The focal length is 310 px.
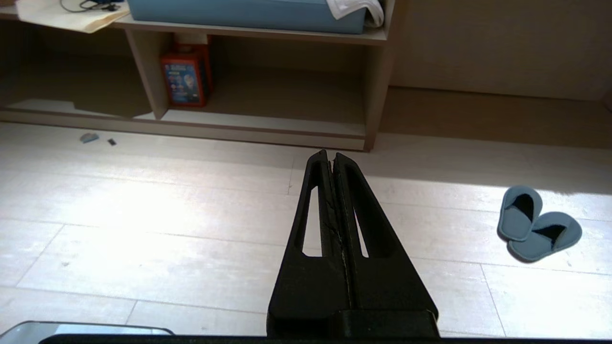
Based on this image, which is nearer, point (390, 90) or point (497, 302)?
point (497, 302)

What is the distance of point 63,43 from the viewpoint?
147.1cm

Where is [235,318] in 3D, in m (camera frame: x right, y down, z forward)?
(-0.175, 0.347, 0.735)

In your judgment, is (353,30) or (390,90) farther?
(390,90)

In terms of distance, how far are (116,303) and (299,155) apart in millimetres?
713

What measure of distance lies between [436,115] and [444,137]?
157mm

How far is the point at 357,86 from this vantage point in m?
1.392

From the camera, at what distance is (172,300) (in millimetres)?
758

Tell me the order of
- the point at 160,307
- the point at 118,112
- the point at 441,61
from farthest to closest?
the point at 441,61 → the point at 118,112 → the point at 160,307

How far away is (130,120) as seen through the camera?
1.169 meters

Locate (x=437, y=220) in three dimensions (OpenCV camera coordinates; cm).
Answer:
(40.4, 14.9, 97.5)

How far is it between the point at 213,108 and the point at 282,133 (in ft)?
1.005

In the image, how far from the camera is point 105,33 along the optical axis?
1.406 meters

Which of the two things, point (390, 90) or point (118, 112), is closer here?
point (118, 112)

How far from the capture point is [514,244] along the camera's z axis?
91.5 centimetres

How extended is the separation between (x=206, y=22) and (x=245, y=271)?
2.413 ft

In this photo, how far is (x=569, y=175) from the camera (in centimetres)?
114.6

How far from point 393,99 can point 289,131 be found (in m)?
0.591

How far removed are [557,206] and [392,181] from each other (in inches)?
21.72

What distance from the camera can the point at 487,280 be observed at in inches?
32.79

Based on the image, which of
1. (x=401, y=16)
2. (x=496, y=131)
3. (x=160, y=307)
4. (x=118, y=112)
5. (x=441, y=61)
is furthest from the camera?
(x=441, y=61)

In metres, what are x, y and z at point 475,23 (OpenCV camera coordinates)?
(0.712, -0.642, 1.326)

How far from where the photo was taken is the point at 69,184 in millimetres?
1008
